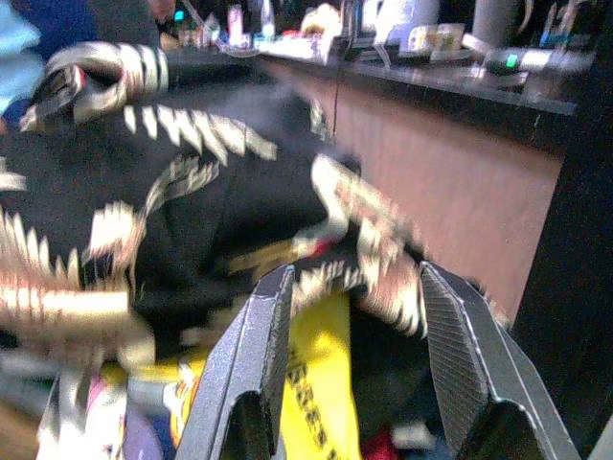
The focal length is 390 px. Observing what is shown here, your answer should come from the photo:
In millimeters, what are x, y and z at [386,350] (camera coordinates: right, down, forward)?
(39, 65, 207)

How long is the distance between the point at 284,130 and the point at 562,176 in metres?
0.36

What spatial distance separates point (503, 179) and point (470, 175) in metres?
0.07

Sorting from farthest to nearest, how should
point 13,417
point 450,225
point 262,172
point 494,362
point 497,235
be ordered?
1. point 450,225
2. point 497,235
3. point 13,417
4. point 262,172
5. point 494,362

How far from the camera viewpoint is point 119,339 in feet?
0.51

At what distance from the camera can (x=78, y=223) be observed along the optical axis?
0.16 m

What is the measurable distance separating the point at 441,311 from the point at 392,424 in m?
0.17

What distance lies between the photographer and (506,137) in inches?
21.93

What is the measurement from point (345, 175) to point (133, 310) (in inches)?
4.62

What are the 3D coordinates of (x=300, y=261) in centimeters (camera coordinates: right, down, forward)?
(-0.5, 1.5, 17.2)

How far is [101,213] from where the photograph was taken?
0.17 metres

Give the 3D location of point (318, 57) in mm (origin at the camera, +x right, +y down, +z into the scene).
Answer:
(16, -444, 1008)

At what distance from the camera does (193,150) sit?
17.7 centimetres

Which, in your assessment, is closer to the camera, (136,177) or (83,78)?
(136,177)

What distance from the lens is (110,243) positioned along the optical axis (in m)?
0.16

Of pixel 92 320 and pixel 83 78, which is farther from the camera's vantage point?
pixel 83 78

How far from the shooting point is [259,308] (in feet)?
0.27

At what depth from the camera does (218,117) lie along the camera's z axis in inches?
7.72

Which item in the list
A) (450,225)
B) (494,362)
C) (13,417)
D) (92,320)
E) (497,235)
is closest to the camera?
(494,362)

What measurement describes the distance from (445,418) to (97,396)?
0.16 m

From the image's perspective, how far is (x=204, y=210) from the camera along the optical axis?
0.16 metres

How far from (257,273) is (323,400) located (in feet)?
0.24
